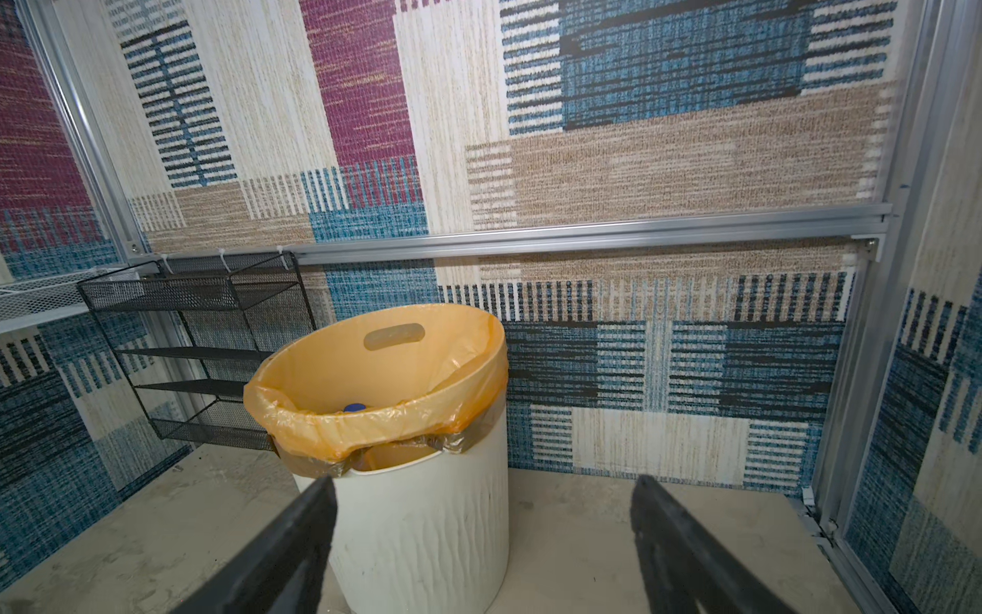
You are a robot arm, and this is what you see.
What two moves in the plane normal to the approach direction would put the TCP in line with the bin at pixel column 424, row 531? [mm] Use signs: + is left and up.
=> 54, -234
